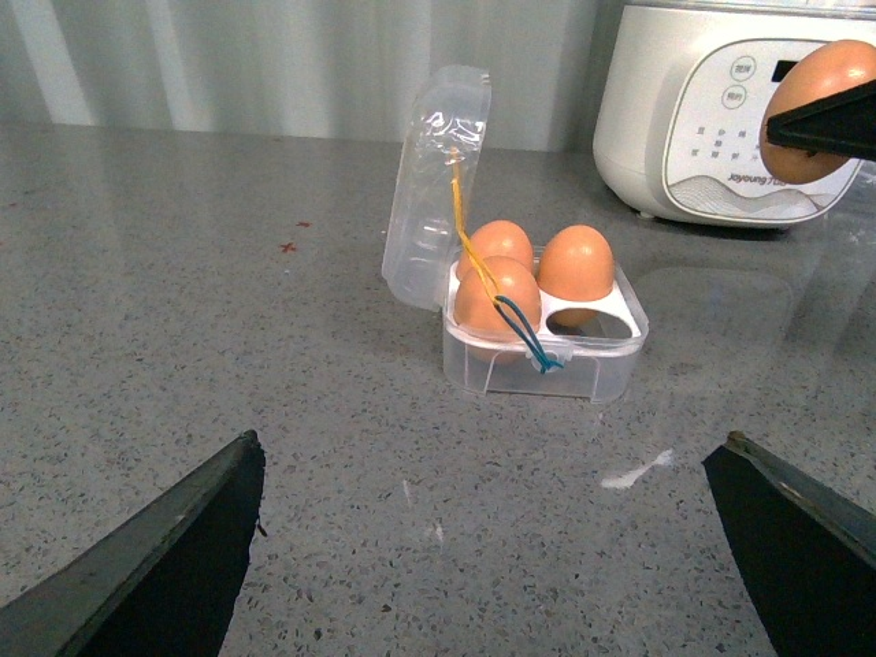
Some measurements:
Question: how far left or right do the fingers have to go to be in line with the box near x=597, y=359
Answer: right: 0.066 m

Question: Depth to the box, please.
Answer: about 0.253 m

Question: What lateral correction lines the TCP up with the egg near x=838, y=67?
Answer: right: 0.146 m

